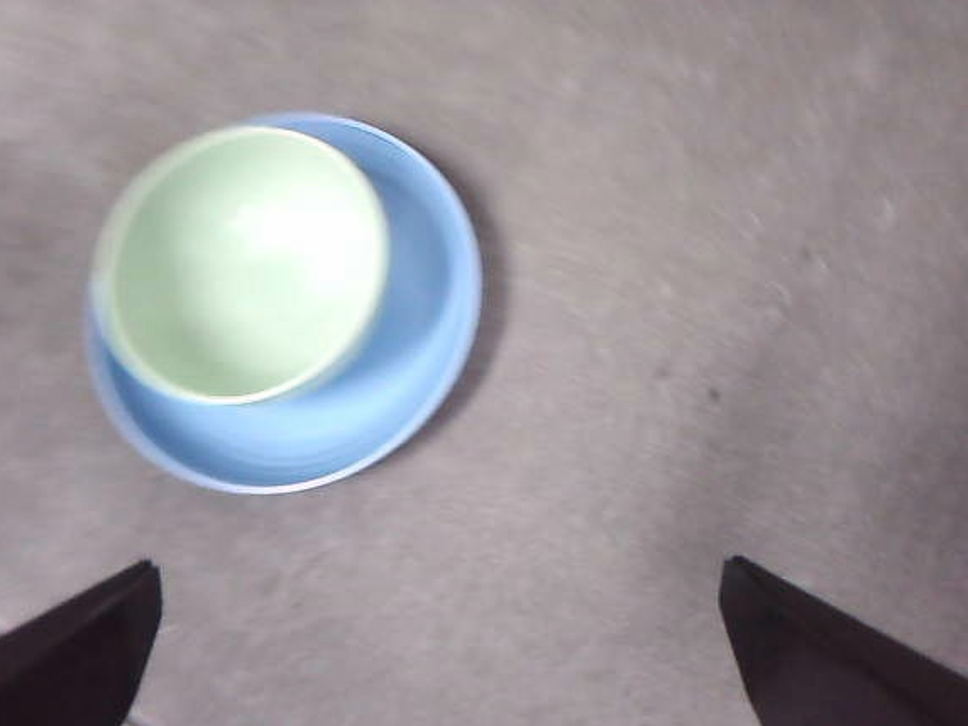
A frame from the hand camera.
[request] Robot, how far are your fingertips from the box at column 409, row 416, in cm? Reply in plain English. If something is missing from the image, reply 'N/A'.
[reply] N/A
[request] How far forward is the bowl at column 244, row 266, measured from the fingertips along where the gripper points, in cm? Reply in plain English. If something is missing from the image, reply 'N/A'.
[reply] Estimated 28.9 centimetres.
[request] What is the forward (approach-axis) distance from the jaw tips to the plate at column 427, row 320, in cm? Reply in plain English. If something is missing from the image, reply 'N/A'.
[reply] About 26.1 centimetres along the axis.
